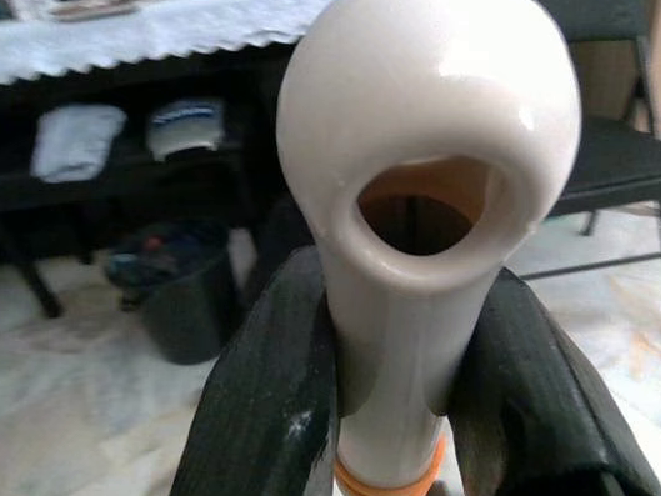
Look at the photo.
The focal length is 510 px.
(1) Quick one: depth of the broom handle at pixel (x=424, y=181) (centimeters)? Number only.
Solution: 6.1
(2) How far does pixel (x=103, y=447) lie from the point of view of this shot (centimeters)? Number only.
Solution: 104.7
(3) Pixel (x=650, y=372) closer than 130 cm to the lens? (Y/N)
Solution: Y.
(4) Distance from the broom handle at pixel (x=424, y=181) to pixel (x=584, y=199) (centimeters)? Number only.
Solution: 90.3
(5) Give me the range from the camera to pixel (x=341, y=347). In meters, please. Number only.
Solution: 0.073
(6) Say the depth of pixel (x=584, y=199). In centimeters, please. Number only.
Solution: 85.4
